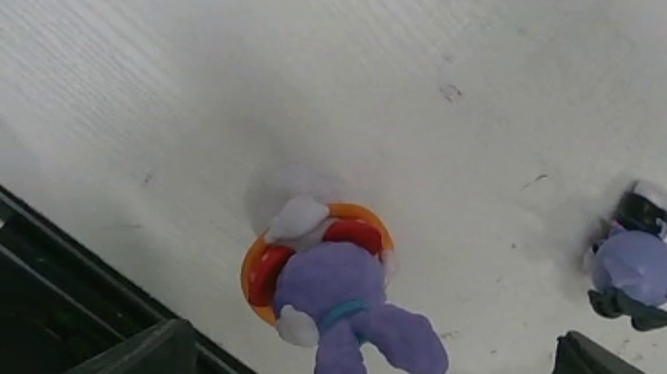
<question>What advance is still needed to bring the fingertips level with the purple rabbit near 329,302 in cm?</question>
<answer>4</answer>
<question>Is the gripper lined up with the purple rabbit near 329,302 to within 3 cm?</question>
<answer>No</answer>
